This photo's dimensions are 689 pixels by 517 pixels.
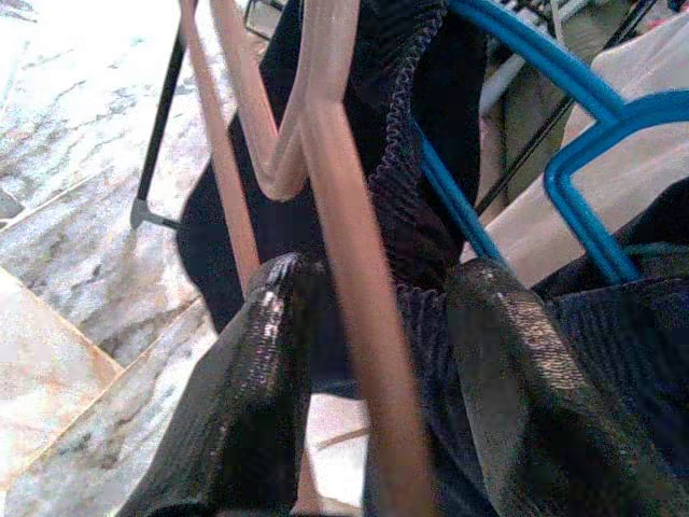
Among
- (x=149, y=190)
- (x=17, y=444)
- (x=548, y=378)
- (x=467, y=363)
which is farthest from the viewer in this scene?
(x=149, y=190)

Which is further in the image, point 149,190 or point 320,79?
point 149,190

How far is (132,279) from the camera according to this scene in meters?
0.78

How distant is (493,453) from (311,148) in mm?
64

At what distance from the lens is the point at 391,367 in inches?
2.89

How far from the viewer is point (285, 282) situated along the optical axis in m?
0.08

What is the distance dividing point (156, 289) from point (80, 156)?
0.30 m

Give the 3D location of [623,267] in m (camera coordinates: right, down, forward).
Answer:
(0.085, 0.005, 0.132)

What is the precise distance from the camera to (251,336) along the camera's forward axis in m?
0.07

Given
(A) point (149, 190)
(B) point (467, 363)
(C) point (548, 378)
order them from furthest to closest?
(A) point (149, 190)
(B) point (467, 363)
(C) point (548, 378)

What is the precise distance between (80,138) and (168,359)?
0.47 metres

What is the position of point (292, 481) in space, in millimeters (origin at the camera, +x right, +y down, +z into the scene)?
(-8, 35, 67)

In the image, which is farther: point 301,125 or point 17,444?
point 17,444

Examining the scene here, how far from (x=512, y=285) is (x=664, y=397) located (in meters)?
0.05

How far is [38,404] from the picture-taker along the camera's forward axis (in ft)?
2.11

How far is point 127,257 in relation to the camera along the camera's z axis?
0.79 meters

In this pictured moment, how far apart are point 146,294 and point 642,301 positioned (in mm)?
800

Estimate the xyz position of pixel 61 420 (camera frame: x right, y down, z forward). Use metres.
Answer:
(-0.425, 0.251, 0.648)

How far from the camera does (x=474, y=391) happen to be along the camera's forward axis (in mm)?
81

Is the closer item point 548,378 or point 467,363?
point 548,378

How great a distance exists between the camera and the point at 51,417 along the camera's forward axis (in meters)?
0.65

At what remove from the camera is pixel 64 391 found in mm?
664
